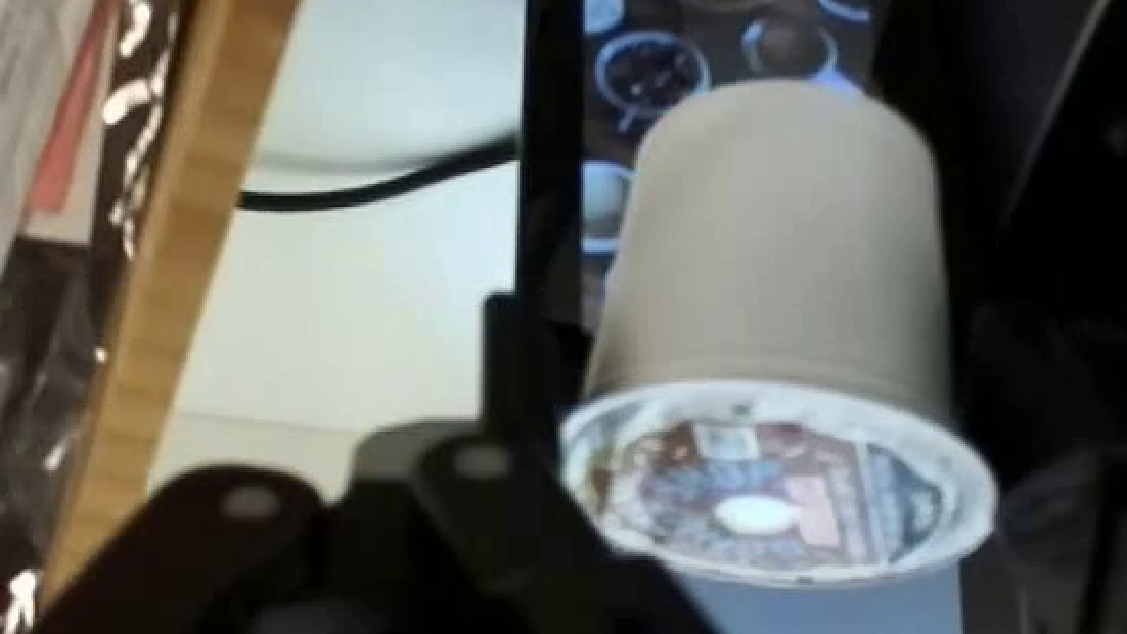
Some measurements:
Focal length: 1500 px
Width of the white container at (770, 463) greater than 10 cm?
No
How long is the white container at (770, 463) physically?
5.8 cm
